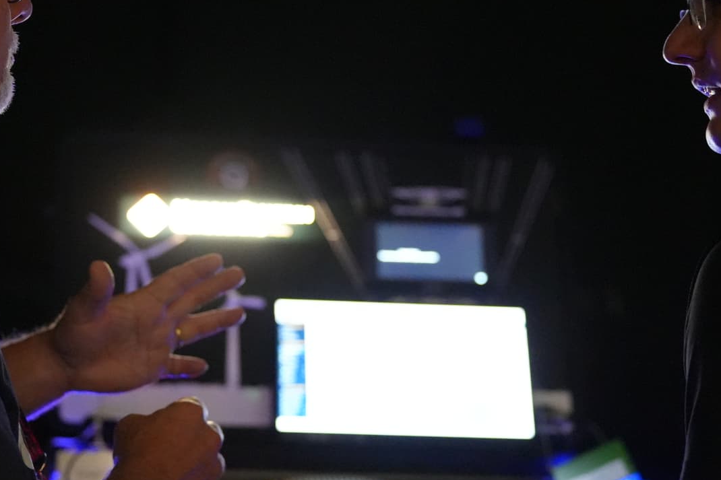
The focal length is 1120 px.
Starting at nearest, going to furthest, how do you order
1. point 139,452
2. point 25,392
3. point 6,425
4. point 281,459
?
1. point 6,425
2. point 139,452
3. point 25,392
4. point 281,459

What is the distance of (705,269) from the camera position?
1076mm

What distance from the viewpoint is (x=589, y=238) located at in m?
2.71

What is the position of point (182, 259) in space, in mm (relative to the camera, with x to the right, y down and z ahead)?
(-378, 42, 2385)

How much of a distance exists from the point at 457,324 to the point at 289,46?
84cm

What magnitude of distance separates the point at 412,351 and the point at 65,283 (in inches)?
29.6

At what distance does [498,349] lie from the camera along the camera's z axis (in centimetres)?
231

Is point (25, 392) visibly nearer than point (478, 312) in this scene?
Yes

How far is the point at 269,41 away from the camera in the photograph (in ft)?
8.85

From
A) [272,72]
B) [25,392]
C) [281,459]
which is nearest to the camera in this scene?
[25,392]

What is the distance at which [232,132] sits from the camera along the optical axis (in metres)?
2.45

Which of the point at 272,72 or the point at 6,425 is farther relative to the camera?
the point at 272,72

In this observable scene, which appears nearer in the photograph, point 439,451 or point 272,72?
point 439,451

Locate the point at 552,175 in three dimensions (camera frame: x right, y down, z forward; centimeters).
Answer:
(43, -14, 249)

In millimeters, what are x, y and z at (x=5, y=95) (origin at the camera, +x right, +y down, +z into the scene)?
(-424, -173, 1341)

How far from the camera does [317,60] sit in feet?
8.90

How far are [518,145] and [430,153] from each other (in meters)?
0.20

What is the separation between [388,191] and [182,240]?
0.46m

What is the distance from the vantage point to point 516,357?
2314 mm

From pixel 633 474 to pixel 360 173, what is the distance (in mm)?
871

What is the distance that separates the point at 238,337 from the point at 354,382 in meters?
0.28

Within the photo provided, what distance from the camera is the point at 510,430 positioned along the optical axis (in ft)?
7.40

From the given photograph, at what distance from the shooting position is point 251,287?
2.37 m
